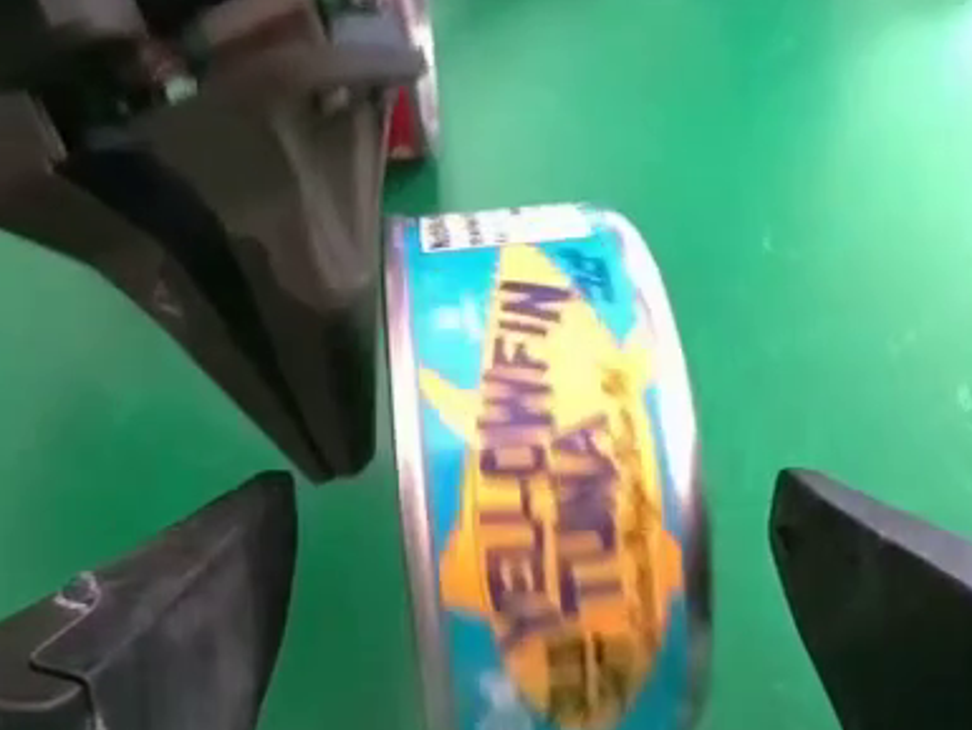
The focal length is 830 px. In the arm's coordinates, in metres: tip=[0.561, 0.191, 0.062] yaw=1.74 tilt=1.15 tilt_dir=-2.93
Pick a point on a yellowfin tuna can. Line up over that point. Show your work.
Yellowfin tuna can: at (544, 493)
Going straight down, the gripper lands at: (551, 514)
Gap right in the image ≈ -0.001 m
Gap up in the image ≈ -0.005 m (as if seen from straight overhead; perspective puts the point's pixel above the landing spot)
Image right, in the arm's axes = (cos(yaw), sin(yaw)) = (cos(1.74), sin(1.74)) = (-0.168, 0.986)
Image up, in the arm's axes = (-sin(yaw), cos(yaw)) = (-0.986, -0.168)
Move = gap right * image right + gap up * image up = -0.001 * (-0.168, 0.986) + (-0.005) * (-0.986, -0.168) = (0.005, 0.000) m
New position = tip + move = (0.561, 0.191) + (0.005, 0.000) = (0.566, 0.191) m
Distance to move = sqrt(0.005^2 + 0.000^2) = 0.005 m
Lined up to begin with (within 0.02 m)? 0.005 < 0.02, so yes
